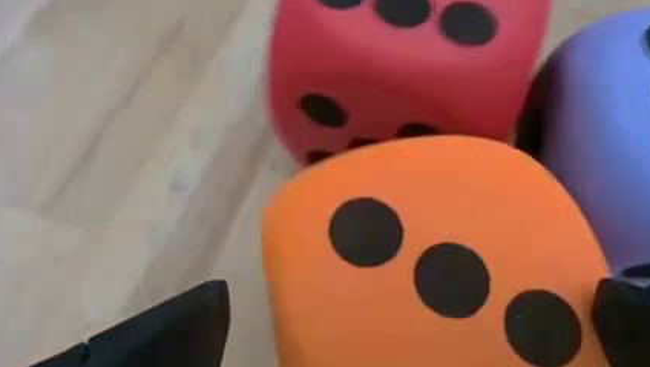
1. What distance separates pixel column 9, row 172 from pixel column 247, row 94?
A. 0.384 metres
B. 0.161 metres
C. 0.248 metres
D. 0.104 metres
D.
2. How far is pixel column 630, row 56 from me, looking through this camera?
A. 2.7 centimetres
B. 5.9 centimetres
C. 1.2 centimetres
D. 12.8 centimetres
D.
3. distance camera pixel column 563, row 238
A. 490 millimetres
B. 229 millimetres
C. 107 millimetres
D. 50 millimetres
C.
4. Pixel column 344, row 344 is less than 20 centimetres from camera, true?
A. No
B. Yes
B.
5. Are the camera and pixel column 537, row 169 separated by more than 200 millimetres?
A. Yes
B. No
B.
